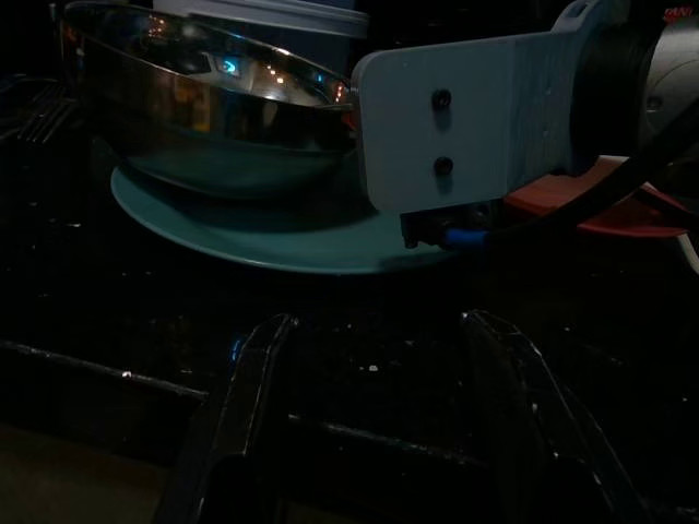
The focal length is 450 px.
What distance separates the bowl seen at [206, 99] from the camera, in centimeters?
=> ~18.7 centimeters
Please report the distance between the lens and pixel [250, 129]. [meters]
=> ~0.195 meters
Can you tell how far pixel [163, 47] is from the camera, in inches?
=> ~10.9 inches
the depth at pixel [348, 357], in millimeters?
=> ~163 millimeters
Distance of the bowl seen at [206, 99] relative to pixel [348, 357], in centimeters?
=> ~12.3 centimeters
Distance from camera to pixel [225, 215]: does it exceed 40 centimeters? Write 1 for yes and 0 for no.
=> 0
